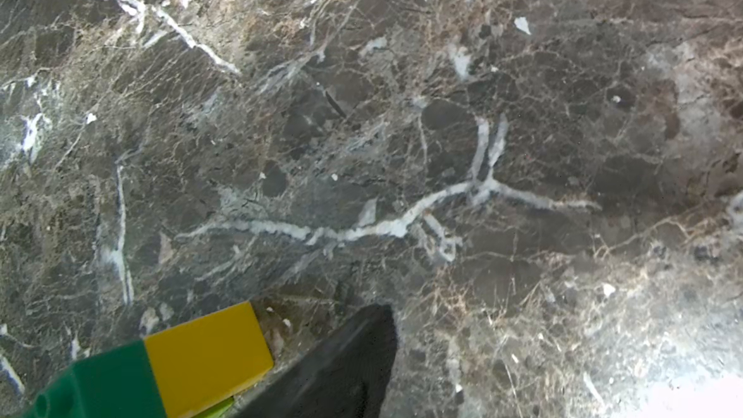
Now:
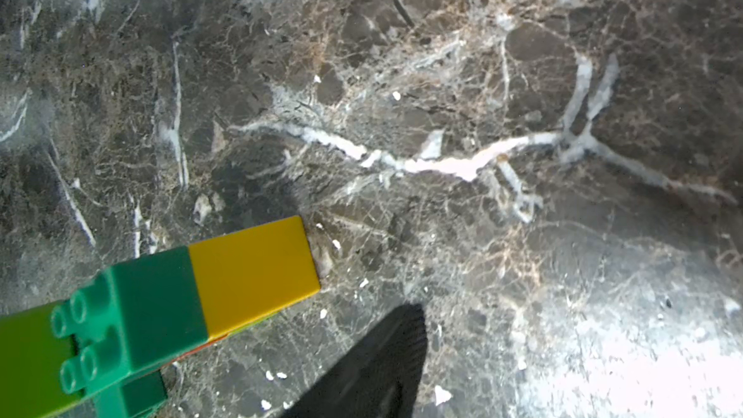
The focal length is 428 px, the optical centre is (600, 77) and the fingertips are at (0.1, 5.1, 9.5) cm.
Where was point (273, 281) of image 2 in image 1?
[228, 362]
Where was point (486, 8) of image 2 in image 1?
[404, 93]
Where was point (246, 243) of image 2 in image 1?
[200, 330]
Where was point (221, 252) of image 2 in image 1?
[176, 340]
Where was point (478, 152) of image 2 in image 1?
[407, 210]
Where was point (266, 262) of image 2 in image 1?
[221, 343]
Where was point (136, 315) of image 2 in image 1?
[99, 408]
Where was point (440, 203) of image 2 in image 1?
[378, 262]
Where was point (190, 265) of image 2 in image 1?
[146, 356]
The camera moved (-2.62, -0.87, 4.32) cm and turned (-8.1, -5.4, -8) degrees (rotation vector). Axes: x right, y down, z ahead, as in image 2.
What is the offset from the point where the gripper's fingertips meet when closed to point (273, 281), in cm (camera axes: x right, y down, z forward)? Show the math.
Match in image 1: (228, 362)
Lens distortion: small, but non-square pixels can throw off triangulation
Depth by eye ≈ 16.6 cm
Right of the camera ≈ -12.7 cm
Down from the camera ≈ 7.4 cm
From the fingertips = (right, down, depth) − fingertips = (-12.7, 7.4, 16.6) − (0.1, 5.1, 9.5) = (-12.8, 2.3, 7.1) cm
Between the fingers? no
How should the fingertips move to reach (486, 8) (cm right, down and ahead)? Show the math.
Match in image 1: (404, 93)
Lens distortion: small
Without the rotation = (404, 93) rotated by (8.1, 5.4, 8) degrees = (453, 9)
Disparity in x = 453 − 486 = -33 px
Pixels from centre = 453 − 600 = -147 px
Depth = (focal length × move right − pixels from centre × move ahead) / disparity = (428 × (-2.62) − (-147) × 4.32) / (-33) = (-1121.36 − (-635.04)) / (-33) = -486.32 / (-33) = 14.7 cm
Right of the camera ≈ -3.9 cm
Down from the camera ≈ -2.2 cm
From the fingertips = (right, down, depth) − fingertips = (-3.9, -2.2, 14.7) − (0.1, 5.1, 9.5) = (-4.0, -7.3, 5.2) cm
Between the fingers? no
